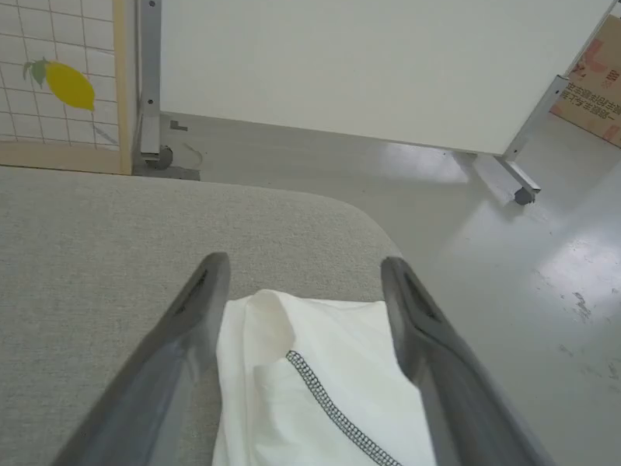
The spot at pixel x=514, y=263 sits 105.8 centimetres from the camera.
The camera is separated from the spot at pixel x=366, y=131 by 112.3 centimetres.
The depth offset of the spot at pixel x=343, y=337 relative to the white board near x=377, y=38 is -69.9 centimetres.
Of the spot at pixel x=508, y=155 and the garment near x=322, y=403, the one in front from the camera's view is the garment near x=322, y=403.
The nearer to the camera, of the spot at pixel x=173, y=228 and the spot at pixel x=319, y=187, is the spot at pixel x=173, y=228.
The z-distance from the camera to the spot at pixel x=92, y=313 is 22.1 centimetres.
